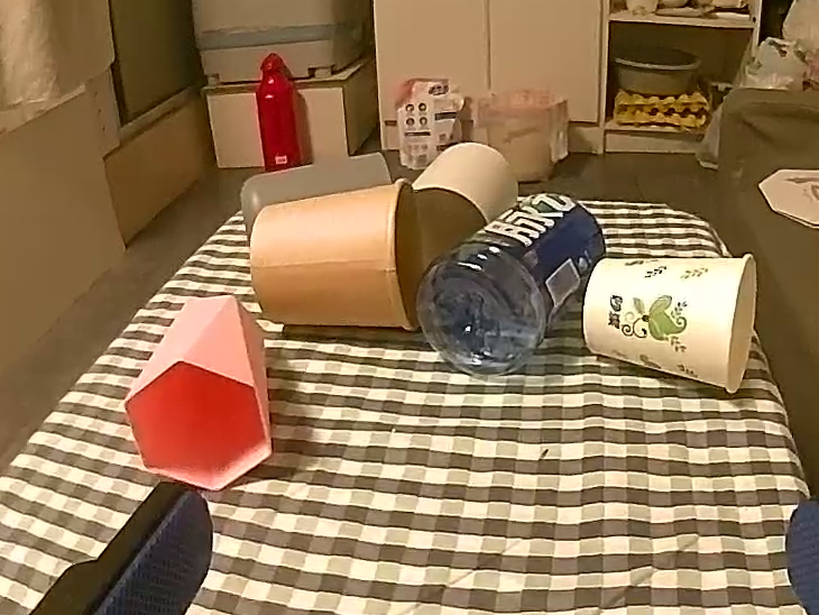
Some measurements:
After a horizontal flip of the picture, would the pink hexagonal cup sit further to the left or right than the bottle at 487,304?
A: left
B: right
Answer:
B
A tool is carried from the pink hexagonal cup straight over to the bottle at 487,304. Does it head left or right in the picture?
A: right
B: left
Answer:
A
